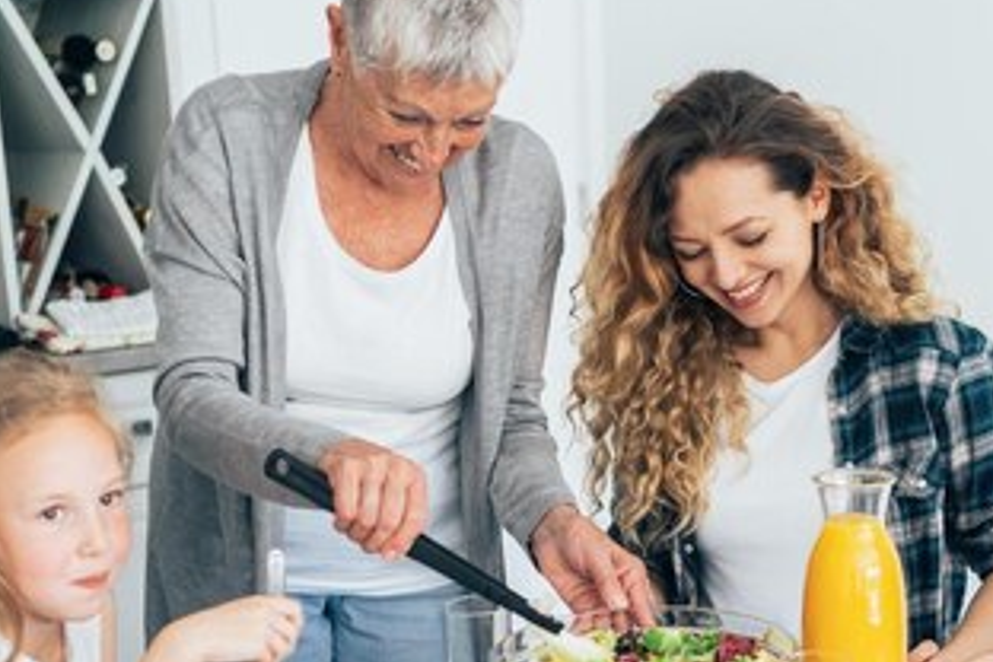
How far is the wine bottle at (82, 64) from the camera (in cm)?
350.8
